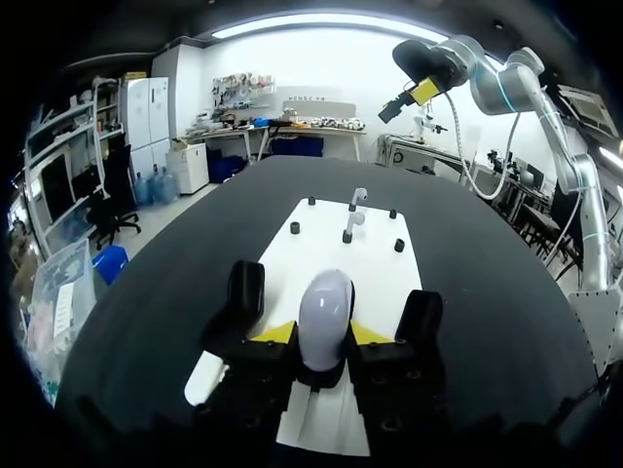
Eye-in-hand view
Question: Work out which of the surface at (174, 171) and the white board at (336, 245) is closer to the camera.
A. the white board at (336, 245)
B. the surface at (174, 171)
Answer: A

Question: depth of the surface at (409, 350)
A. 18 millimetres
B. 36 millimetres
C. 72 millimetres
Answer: C

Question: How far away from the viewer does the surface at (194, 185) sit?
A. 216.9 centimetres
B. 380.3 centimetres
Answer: A

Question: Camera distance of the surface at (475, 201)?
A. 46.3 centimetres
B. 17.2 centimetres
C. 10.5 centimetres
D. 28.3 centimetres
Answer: A

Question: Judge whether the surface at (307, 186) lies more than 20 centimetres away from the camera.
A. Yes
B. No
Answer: A

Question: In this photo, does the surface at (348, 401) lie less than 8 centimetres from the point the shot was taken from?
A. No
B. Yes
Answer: A

